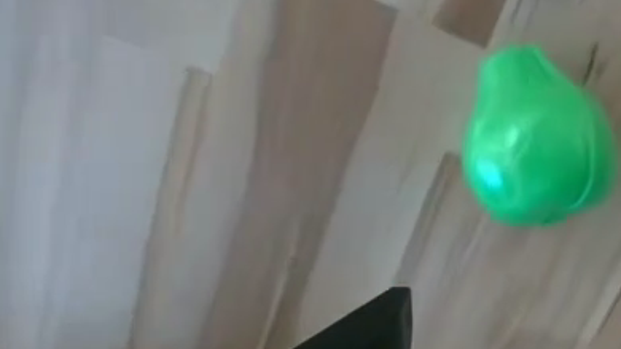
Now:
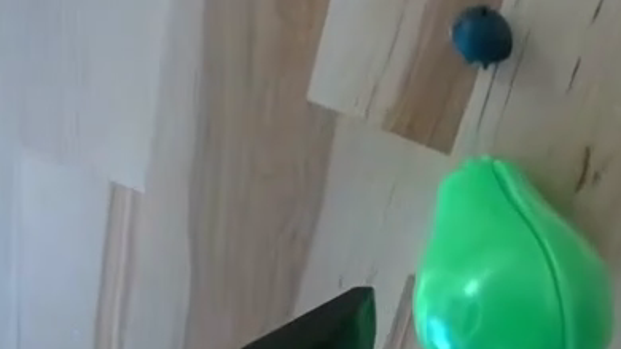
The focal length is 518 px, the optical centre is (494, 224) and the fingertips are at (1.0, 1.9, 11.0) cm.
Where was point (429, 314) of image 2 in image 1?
[479, 156]
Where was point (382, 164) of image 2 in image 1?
[430, 55]
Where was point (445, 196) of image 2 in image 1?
[491, 69]
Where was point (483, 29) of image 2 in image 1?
out of view
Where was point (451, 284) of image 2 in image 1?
[498, 130]
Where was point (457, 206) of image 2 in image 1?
[504, 71]
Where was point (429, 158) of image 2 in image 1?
[469, 50]
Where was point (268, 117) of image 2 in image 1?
[336, 11]
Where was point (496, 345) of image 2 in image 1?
[538, 168]
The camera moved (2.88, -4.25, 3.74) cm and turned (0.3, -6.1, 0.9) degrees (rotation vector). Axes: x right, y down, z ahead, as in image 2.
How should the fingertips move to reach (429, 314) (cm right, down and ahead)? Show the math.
Match in image 1: (479, 156)
Lens distortion: small
With the camera's turn undone = (479, 156) rotated by (-0.3, 6.1, -0.9) degrees = (533, 158)
Parallax in y = 158 - 314 = -156 px
Pixels from centre = 158 - 224 = -66 px
Depth = (focal length · move down - pixels from centre · move ahead) / parallax = (518 · (-4.25) - (-66) · 3.74) / (-156) = (-2201.5 - (-246.84)) / (-156) = -1954.66 / (-156) = 12.5 cm
Right of the camera = (x - centre x) · depth / focal length = (429 - 494) · 12.5 / 518 = -1.6 cm
Down from the camera = (y - centre y) · depth / focal length = (314 - 224) · 12.5 / 518 = 2.2 cm
Offset = (right, down, depth) - fingertips = (-1.6, 2.2, 12.5) - (1.0, 1.9, 11.0) = (-2.6, 0.3, 1.5) cm
Between the fingers? maybe
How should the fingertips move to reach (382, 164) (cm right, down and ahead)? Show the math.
Match in image 1: (430, 55)
Lens distortion: small
With the camera's turn undone = (430, 55) rotated by (-0.3, 6.1, -0.9) degrees = (483, 60)
Parallax in y = 60 - 164 = -104 px
Pixels from centre = 60 - 224 = -164 px
Depth = (focal length · move down - pixels from centre · move ahead) / parallax = (518 · (-4.25) - (-164) · 3.74) / (-104) = (-2201.5 - (-613.36)) / (-104) = -1588.14 / (-104) = 15.3 cm
Right of the camera = (x - centre x) · depth / focal length = (382 - 494) · 15.3 / 518 = -3.3 cm
Down from the camera = (y - centre y) · depth / focal length = (164 - 224) · 15.3 / 518 = -1.8 cm
Offset = (right, down, depth) - fingertips = (-3.3, -1.8, 15.3) - (1.0, 1.9, 11.0) = (-4.3, -3.7, 4.3) cm
Between the fingers? no
